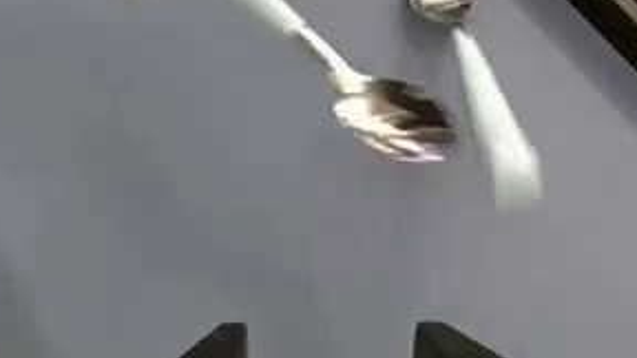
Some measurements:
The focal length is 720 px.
Between the spot at pixel (297, 356) and the spot at pixel (452, 188), what's the distance in millimetres?
~90 millimeters
Please report the distance between the lens and the spot at pixel (319, 286). (in millimetres)
Close to 272 millimeters.
Depth of the spot at pixel (297, 356) minus depth of the spot at pixel (352, 109) in millimetres?
My estimate is 56 millimeters.
From the spot at pixel (36, 299), how far is the spot at pixel (352, 109) in millimetres?
They're about 151 millimeters apart.
Let me know the depth of the spot at pixel (224, 283). (in millimetres)
The spot at pixel (224, 283) sits about 273 millimeters away.
Distance of the spot at pixel (69, 328) from camera < 100 millimeters?
nope
